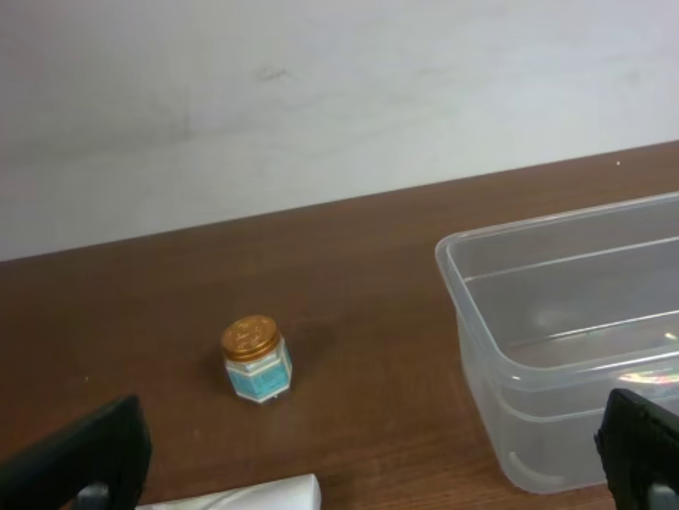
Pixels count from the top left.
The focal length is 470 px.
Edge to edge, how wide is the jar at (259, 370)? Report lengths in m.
I'd say 0.040m.

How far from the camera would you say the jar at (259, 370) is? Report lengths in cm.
31.6cm, roughly.

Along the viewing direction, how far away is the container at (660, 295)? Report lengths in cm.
Its depth is about 34.3cm.

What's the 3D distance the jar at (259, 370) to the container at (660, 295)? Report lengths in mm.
Best guess: 293mm.

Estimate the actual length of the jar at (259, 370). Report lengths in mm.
Somewhere around 58mm.

